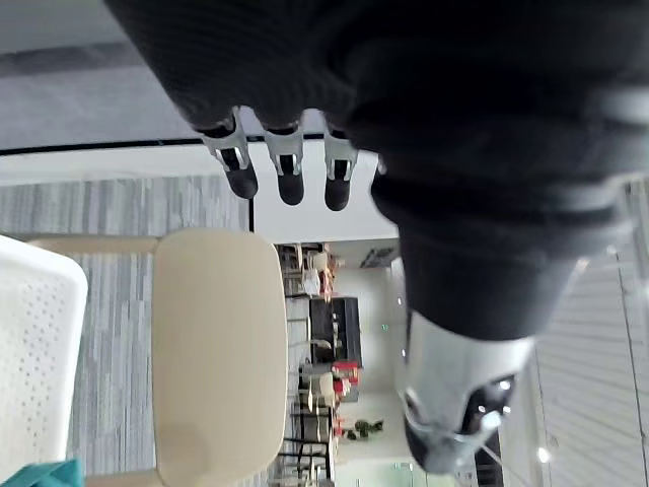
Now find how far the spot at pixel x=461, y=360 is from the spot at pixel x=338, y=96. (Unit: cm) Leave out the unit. 6.9
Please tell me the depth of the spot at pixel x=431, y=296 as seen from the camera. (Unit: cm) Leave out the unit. 7.3
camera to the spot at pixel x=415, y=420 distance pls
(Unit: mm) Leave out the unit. 102
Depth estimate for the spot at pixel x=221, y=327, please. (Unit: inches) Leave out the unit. 18.0
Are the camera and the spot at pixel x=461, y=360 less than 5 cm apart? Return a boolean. False
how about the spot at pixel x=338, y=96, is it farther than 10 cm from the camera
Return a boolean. False
